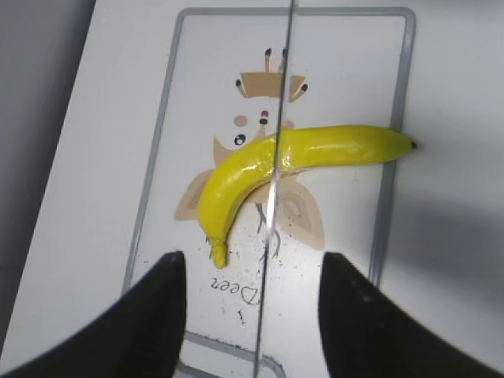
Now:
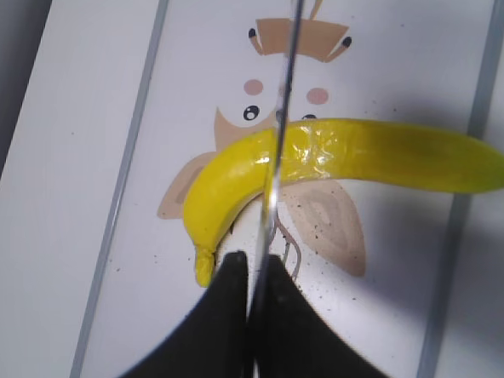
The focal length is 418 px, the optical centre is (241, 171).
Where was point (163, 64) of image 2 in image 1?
[172, 107]
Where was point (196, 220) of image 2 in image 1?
[204, 218]
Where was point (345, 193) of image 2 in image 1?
[308, 193]
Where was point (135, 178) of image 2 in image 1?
[155, 192]
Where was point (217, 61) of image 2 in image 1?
[213, 103]
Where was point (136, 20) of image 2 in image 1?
[150, 75]
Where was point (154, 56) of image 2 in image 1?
[165, 101]
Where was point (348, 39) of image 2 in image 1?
[305, 86]
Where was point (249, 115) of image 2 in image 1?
[238, 141]
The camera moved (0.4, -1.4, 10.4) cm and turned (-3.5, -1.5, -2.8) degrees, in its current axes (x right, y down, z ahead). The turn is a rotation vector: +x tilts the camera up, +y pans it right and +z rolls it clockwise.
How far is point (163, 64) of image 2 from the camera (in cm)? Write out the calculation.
In image 1: (172, 107)
Lens distortion: small
With the camera's turn undone = (172, 107) rotated by (3.5, 1.5, 2.8) degrees = (186, 78)
Parallax in x = 186 - 163 = 23 px
Pixels from centre = 186 - 241 = -55 px
Depth = (focal length × move right - pixels from centre × move ahead) / parallax = (418 × 0.4 - (-55) × 10.4) / 23 = (167.2 - (-572)) / 23 = 739.2 / 23 = 32.1 cm
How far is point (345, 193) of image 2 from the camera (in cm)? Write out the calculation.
In image 1: (308, 193)
Lens distortion: small
With the camera's turn undone = (308, 193) rotated by (3.5, 1.5, 2.8) degrees = (319, 171)
Parallax in x = 319 - 345 = -26 px
Pixels from centre = 319 - 241 = 78 px
Depth = (focal length × move right - pixels from centre × move ahead) / parallax = (418 × 0.4 - 78 × 10.4) / (-26) = (167.2 - 811.2) / (-26) = -644 / (-26) = 24.8 cm
